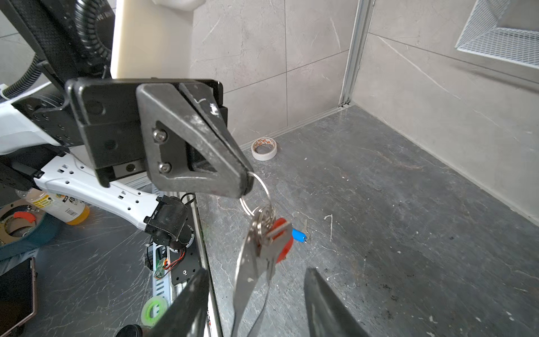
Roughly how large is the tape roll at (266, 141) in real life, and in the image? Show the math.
True size ≈ 9.1 cm
Edges: (251, 151), (276, 147)
Size in pixels = √((276 - 251)² + (151 - 147)²) = 25 px
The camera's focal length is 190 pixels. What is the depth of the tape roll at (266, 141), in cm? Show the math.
Depth = focal length · true size / size in pixels = 190 · 9.1 / 25 = 69.2 cm
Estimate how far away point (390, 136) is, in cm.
64.8
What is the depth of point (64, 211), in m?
0.550
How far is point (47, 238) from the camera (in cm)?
55.1
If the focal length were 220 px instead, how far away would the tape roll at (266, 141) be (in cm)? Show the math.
Depth = focal length · true size / size in pixels = 220 · 9.1 / 25 = 80.1 cm
